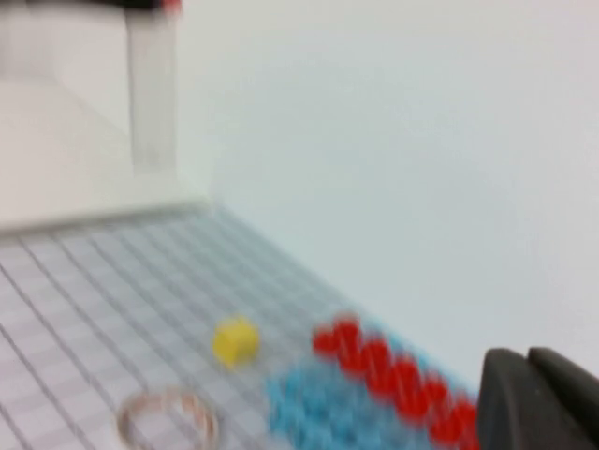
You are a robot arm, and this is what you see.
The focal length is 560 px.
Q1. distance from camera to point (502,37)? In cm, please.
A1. about 46.1 centimetres

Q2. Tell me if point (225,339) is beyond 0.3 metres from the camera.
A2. yes

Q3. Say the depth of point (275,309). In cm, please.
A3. about 58.7 centimetres

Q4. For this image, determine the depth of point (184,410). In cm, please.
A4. about 45.3 centimetres

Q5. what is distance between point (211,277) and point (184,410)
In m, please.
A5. about 0.177 metres

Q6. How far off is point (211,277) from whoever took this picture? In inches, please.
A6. about 23.8 inches

